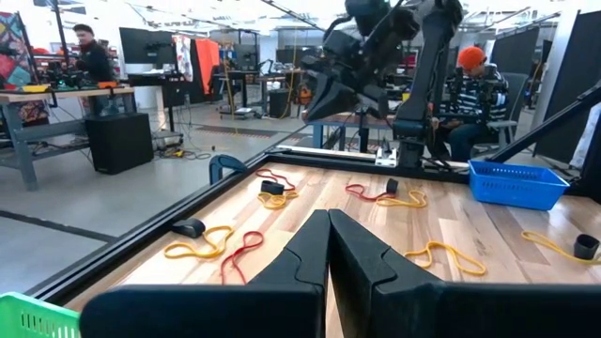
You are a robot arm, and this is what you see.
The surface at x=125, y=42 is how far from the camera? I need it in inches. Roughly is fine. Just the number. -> 143
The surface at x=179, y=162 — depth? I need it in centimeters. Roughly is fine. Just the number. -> 363
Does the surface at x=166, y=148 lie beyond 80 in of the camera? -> Yes
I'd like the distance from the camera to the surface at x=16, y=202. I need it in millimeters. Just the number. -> 2514
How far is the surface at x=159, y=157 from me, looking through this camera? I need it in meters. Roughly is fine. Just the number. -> 3.80
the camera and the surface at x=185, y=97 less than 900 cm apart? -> Yes
